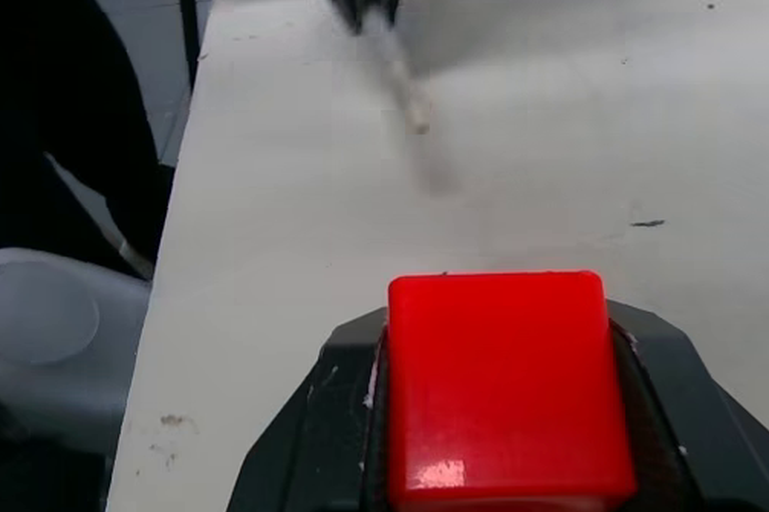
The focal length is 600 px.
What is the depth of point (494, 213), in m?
0.12
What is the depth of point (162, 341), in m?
0.12
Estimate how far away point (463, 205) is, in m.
0.13
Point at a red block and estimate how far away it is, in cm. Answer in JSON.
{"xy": [509, 430], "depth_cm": 7.2}
